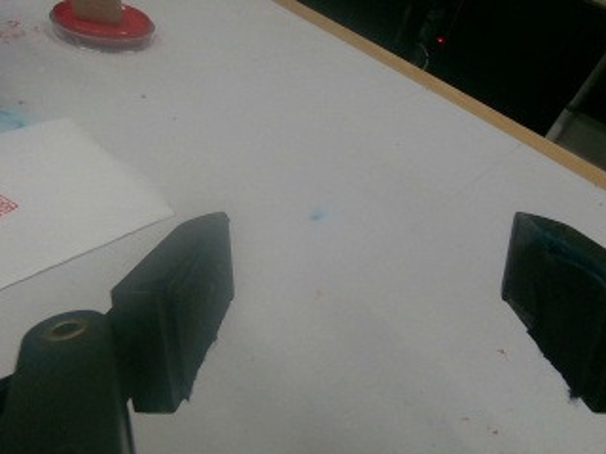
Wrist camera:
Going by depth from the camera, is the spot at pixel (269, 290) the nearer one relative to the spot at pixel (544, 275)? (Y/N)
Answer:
N
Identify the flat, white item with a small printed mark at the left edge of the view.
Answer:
It looks like a sheet of paper or a paper napkin.
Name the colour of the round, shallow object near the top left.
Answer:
Red
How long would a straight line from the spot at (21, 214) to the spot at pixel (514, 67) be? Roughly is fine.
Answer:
1805 millimetres
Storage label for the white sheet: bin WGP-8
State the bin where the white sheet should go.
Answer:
The white sheet should go in bin WGP-8.
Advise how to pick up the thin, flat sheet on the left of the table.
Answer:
Slide one fingertip under an edge or pinch a corner gently, so it doesn't crease or tear.
